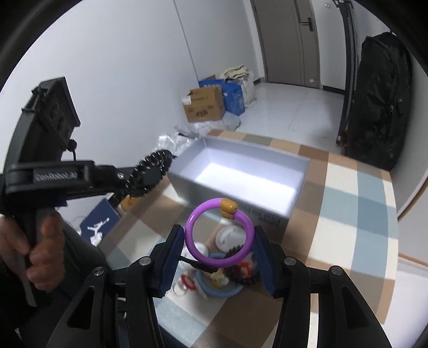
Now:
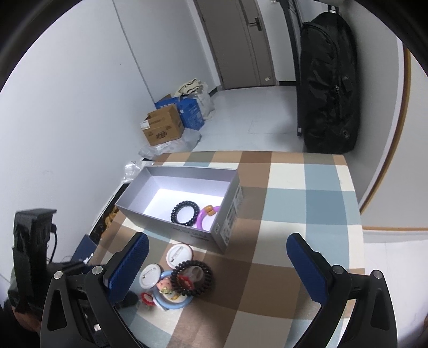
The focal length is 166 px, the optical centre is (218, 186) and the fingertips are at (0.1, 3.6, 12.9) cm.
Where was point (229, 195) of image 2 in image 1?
[301, 182]
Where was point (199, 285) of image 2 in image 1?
[254, 274]
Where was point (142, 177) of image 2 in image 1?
[198, 146]
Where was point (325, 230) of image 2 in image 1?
[371, 238]
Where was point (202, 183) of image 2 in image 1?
[265, 166]
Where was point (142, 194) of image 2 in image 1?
[194, 164]
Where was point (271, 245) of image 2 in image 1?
[326, 242]
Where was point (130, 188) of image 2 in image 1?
[184, 154]
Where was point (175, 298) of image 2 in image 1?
[223, 285]
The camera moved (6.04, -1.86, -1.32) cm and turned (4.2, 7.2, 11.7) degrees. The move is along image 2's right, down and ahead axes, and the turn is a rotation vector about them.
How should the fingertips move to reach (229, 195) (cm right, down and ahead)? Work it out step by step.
Same point in image 1: (301, 182)
Lens distortion: too large to triangulate
Estimated depth ~ 19.7 cm
Right of the camera = (x - centre x) * depth / focal length = (229 - 218) * 19.7 / 166 = 1.3 cm
Down from the camera = (y - centre y) * depth / focal length = (195 - 186) * 19.7 / 166 = 1.1 cm
Offset = (right, down, depth) - fingertips = (1.3, 1.1, 19.7) - (0.1, 3.6, 12.9) = (1.2, -2.5, 6.8) cm
Would closing now pinch that exact spot? no
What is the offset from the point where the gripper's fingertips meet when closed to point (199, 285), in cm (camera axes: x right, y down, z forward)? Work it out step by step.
Same point in image 1: (254, 274)
Lens distortion: too large to triangulate
Estimated depth ~ 16.6 cm
Right of the camera ~ -2.2 cm
Down from the camera ~ 11.5 cm
Offset = (right, down, depth) - fingertips = (-2.2, 11.5, 16.6) - (0.1, 3.6, 12.9) = (-2.3, 7.9, 3.7) cm
Would closing now pinch that exact spot? no
